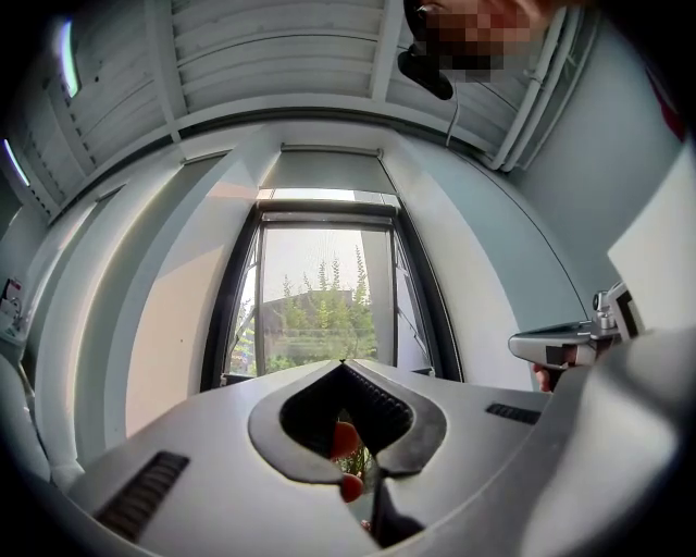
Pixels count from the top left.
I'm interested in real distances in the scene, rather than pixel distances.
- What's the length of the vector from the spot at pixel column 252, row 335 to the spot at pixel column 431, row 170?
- 111.9 cm.
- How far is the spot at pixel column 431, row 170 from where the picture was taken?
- 60.8 cm.
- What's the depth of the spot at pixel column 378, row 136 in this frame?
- 99.6 cm.
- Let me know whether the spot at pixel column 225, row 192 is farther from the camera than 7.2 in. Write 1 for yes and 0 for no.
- 1
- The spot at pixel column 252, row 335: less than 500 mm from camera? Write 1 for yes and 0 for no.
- 0
